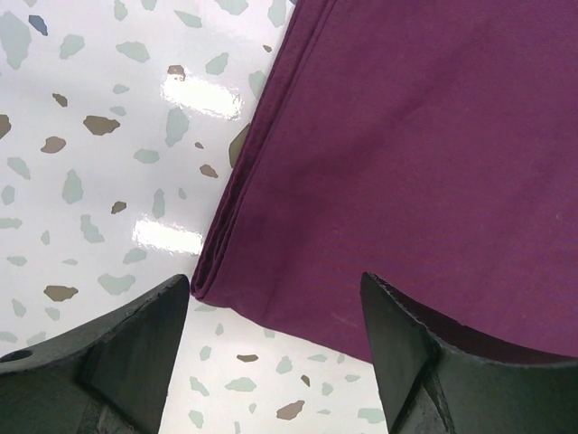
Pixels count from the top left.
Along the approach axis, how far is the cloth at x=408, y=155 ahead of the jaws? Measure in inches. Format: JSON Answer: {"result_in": 3.5}
